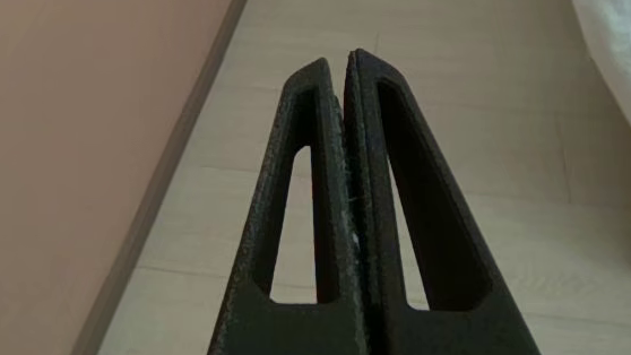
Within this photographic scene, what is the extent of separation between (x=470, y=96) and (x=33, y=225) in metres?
0.758

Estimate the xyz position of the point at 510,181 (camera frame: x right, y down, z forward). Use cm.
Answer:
(27.7, 0.3, 107.4)

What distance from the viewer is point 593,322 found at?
2.961ft

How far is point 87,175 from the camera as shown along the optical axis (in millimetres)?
805

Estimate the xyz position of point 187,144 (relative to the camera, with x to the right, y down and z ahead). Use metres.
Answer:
(-0.201, -0.054, 1.144)

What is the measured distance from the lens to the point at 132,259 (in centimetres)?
95.5

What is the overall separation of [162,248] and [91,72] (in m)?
0.295

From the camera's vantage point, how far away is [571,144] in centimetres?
112.9

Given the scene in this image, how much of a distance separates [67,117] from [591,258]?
66.9 cm

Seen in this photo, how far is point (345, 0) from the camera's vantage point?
145.6 cm

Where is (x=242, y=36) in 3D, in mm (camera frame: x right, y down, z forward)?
(-138, -266, 1365)

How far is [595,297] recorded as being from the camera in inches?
36.46

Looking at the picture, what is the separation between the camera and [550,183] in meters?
1.069

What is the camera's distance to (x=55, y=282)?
2.493 feet

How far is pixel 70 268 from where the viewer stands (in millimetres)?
792
